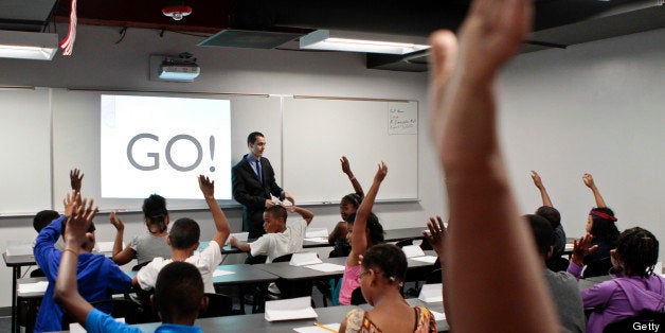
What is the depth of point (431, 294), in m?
4.012
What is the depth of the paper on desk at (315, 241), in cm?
710.5
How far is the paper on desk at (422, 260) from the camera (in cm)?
574.6
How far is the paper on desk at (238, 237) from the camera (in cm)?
673.4
